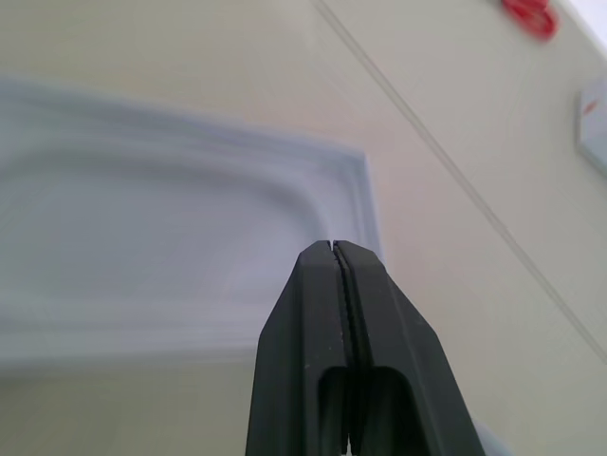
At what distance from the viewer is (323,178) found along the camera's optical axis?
200mm

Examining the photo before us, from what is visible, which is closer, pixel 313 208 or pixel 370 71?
pixel 313 208

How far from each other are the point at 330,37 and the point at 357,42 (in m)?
0.02

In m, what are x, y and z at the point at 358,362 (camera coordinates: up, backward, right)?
(-0.021, -0.059, 0.009)

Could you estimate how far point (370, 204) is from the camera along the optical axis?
20.9 centimetres

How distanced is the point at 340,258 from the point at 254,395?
1.32 inches

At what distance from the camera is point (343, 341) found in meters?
0.06

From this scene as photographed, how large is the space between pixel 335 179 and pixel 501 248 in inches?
5.66

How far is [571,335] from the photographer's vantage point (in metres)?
0.26

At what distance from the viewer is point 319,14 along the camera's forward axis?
27.1 centimetres

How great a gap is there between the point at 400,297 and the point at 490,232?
22.6 centimetres

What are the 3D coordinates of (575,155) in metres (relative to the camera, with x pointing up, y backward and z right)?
(0.074, -0.379, 0.283)

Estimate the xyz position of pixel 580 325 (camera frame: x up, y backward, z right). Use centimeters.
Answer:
(-7.2, -27.3, 20.9)

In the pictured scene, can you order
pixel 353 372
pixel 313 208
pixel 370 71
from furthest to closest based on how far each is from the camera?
pixel 370 71 > pixel 313 208 > pixel 353 372

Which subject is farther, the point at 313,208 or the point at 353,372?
the point at 313,208

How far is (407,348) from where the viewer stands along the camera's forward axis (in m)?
0.06

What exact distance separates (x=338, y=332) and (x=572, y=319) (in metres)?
0.29

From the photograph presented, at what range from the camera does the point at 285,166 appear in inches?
7.54

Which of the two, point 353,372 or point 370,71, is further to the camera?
point 370,71

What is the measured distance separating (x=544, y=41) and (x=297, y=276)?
54.0cm

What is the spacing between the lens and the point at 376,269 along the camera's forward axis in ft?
0.25

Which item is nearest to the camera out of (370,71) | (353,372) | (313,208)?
(353,372)

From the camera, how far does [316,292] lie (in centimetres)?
6.8
